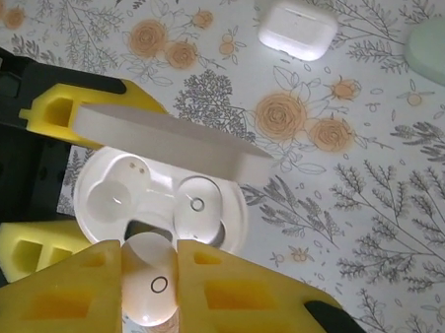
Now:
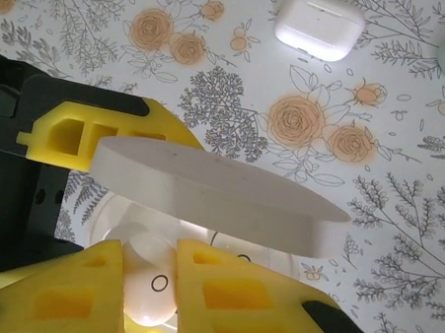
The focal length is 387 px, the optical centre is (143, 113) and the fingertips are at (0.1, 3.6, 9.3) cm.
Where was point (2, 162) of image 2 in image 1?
[10, 141]
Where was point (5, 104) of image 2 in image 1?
[10, 87]
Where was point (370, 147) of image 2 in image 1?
[348, 137]
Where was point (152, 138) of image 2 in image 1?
[124, 105]
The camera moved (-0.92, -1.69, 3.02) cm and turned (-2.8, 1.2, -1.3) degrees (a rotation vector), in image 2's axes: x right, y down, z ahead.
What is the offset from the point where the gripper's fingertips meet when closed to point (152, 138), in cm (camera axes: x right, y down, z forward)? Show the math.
Same point in image 1: (124, 105)
Lens distortion: small
With the camera's turn undone = (124, 105) rotated by (2.8, -1.2, 1.3) degrees = (116, 86)
Disparity in y = 86 - 138 = -52 px
Pixels from centre = 86 - 113 = -27 px
Depth = (focal length * move down - pixels from centre * move ahead) / disparity = (387 * (-1.69) - (-27) * 3.02) / (-52) = (-654.03 - (-81.54)) / (-52) = -572.49 / (-52) = 11.0 cm
Right of the camera = (x - centre x) * depth / focal length = (152 - 143) * 11.0 / 387 = 0.3 cm
Down from the camera = (y - centre y) * depth / focal length = (138 - 113) * 11.0 / 387 = 0.7 cm
From the fingertips = (right, down, depth) - fingertips = (0.3, 0.7, 11.0) - (0.1, 3.6, 9.3) = (0.2, -2.9, 1.7) cm
Between the fingers? no
